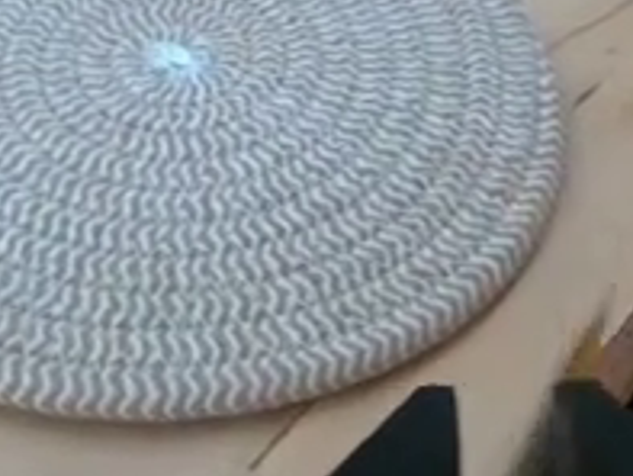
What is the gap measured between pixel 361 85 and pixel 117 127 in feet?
0.200

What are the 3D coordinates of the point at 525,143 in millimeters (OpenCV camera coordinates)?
(52, -23, 253)

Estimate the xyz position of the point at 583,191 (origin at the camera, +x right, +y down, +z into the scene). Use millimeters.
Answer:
(67, -12, 254)

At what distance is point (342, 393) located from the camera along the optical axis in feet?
0.710

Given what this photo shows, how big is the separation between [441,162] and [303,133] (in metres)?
0.034

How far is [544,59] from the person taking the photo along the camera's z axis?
0.900ft

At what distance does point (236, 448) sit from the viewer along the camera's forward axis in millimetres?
208

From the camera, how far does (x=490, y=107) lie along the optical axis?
26.1 centimetres

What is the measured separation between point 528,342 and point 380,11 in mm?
106

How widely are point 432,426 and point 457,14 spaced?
0.208 m

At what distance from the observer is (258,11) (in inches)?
11.02

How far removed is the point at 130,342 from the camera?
21.4 cm

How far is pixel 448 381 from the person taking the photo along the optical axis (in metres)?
0.219

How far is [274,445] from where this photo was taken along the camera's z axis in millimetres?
209

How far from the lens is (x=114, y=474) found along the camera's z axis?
20.4 cm

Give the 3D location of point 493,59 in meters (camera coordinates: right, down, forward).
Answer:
(0.047, -0.047, 0.273)
